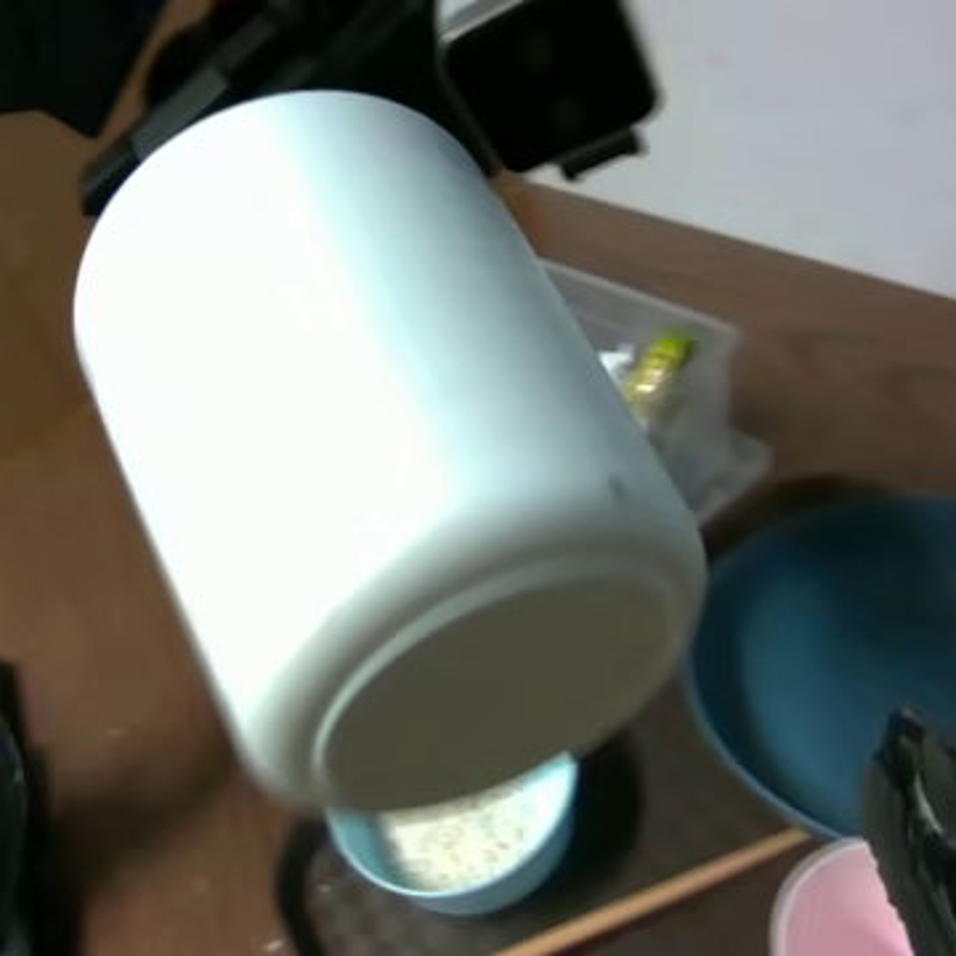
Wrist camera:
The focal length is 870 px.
### Must the jaws be moved left so they line up with the brown tray at <665, 808>? (Y/N)
N

### What distance separates the brown tray at <665, 808> from the camera, in cm?
40.9 cm

### In the wrist image, what vertical offset does the brown tray at <665, 808> have from the end effector's pointing axis, in cm?
24.3 cm down

